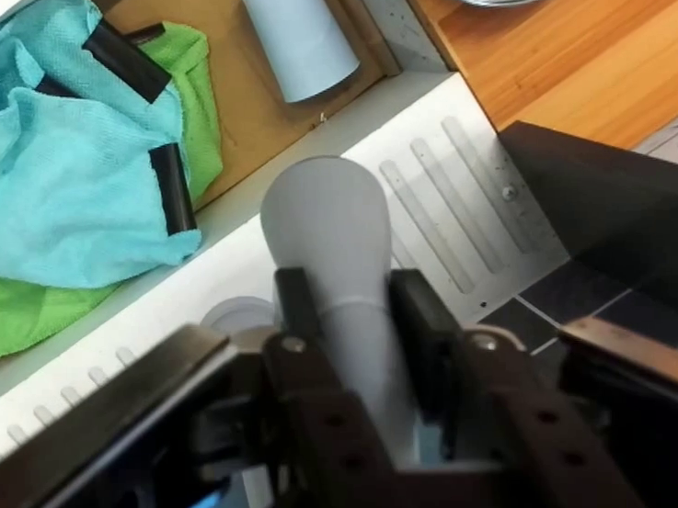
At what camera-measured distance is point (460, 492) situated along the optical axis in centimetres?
9.5

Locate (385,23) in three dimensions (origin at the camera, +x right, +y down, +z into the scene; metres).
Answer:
(0.025, -0.128, 0.380)

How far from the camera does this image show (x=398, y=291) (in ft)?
0.550

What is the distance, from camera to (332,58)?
368 mm

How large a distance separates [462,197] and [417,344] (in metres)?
0.202

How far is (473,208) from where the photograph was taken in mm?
348

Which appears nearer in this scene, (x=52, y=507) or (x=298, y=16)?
(x=52, y=507)

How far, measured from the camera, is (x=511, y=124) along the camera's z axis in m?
0.336

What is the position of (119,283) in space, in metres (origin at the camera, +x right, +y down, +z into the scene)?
(-0.130, 0.018, 0.388)

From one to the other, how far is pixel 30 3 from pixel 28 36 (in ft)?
0.072

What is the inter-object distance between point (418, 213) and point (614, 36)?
12.0 centimetres

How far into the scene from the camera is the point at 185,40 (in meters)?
0.378

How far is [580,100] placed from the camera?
0.339 metres

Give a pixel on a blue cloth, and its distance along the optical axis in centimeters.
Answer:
[60,186], 35.0 centimeters

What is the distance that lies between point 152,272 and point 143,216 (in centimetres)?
3.3

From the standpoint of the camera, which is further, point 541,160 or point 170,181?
point 170,181

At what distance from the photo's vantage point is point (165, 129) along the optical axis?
0.365m

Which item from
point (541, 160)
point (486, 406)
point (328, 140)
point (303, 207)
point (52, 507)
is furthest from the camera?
point (328, 140)

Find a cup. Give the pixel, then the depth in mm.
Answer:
(302, 31), 362 mm

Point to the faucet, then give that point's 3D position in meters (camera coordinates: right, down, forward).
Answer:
(330,218), at (-0.002, -0.009, 0.179)
